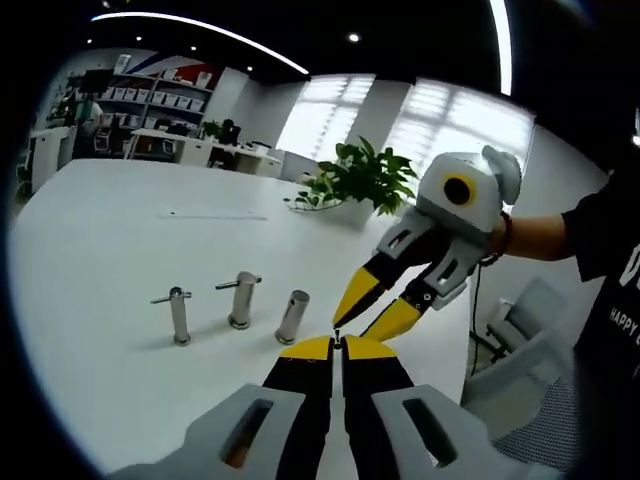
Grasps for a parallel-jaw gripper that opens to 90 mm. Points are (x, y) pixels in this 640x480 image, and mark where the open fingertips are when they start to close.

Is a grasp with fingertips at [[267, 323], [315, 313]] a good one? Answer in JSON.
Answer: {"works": true}

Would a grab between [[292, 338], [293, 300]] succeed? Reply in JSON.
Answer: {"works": false, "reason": "blocked"}

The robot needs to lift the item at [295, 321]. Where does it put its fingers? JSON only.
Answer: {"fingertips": [[279, 320], [304, 315]]}

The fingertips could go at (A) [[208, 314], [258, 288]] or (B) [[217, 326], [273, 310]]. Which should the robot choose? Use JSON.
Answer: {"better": "A", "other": "slips"}

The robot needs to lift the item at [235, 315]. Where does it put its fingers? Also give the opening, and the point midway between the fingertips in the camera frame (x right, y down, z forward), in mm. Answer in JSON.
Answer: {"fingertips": [[207, 306], [262, 296]], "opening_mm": 66, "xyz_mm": [-99, 60, 196]}

